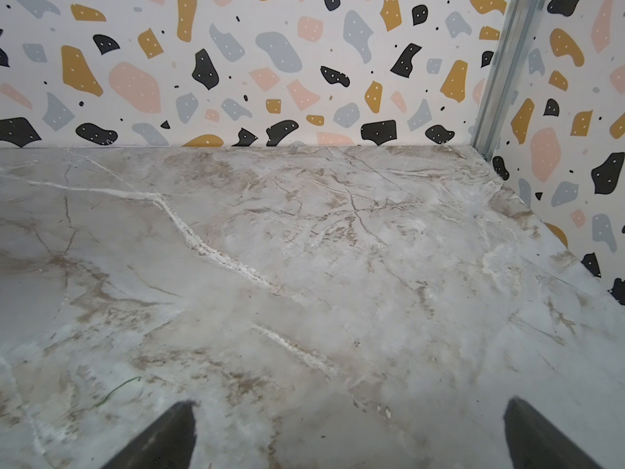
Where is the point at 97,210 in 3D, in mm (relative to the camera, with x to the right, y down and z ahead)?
(-206, -21, 339)

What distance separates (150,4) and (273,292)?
0.358m

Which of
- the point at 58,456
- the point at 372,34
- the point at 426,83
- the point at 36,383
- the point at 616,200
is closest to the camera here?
the point at 58,456

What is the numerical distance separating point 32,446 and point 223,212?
0.203m

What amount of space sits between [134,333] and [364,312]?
160mm

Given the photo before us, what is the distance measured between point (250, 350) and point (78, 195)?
26.6 cm

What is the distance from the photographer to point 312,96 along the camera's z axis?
455mm

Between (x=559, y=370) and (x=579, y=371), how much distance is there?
1.5 cm

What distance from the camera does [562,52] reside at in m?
0.342

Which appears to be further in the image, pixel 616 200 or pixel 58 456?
pixel 616 200

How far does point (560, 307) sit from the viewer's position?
23.3cm

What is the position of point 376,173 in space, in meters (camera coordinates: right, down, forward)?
(0.082, -0.071, 0.393)

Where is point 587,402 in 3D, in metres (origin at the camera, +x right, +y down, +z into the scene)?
(0.173, 0.098, 0.179)

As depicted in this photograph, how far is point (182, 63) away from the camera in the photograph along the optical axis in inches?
16.97

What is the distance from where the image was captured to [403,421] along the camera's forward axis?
0.588ft

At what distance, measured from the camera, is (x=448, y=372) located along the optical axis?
0.653 ft

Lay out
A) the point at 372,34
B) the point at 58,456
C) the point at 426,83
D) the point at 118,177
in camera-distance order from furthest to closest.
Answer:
the point at 426,83 → the point at 372,34 → the point at 118,177 → the point at 58,456

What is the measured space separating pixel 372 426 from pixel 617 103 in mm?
366

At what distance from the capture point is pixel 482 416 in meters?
0.178

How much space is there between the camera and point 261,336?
227 millimetres

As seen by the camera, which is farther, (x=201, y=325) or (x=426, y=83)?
(x=426, y=83)

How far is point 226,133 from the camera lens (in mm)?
483

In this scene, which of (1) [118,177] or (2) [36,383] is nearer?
(2) [36,383]
